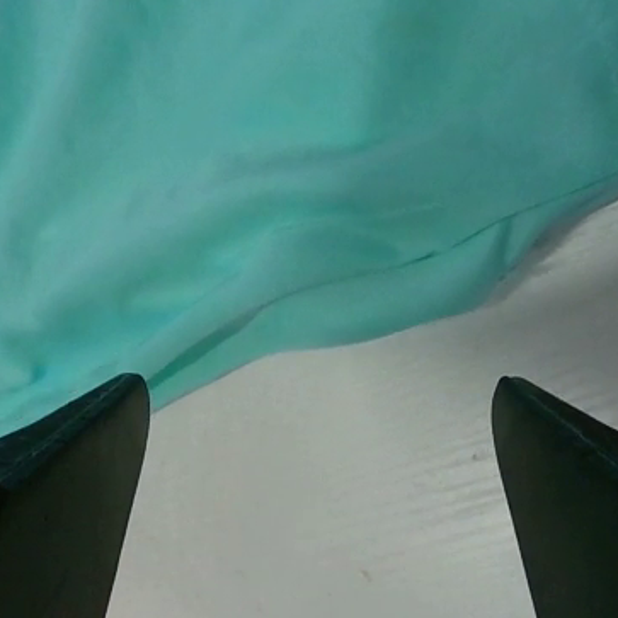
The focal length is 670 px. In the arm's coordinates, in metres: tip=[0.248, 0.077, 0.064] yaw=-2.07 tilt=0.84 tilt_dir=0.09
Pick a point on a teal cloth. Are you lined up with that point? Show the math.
Teal cloth: pixel (162, 135)
Going straight down, the gripper lands at: (422, 322)
Offset right in the image ~ -0.097 m
Offset up in the image ~ 0.057 m
Image right, in the arm's axes = (cos(yaw), sin(yaw)) = (cos(-2.07), sin(-2.07)) = (-0.479, -0.878)
Image up, in the arm's axes = (-sin(yaw), cos(yaw)) = (0.878, -0.479)
Move = offset right * image right + offset up * image up = -0.097 * (-0.479, -0.878) + 0.057 * (0.878, -0.479) = (0.097, 0.058) m
Goal = tip + move = (0.248, 0.077) + (0.097, 0.058) = (0.345, 0.135) m
Distance to move = sqrt(0.097**2 + 0.058**2) = 0.113 m
Lined up (within 0.02 m)? 0.113 >= 0.02, so no
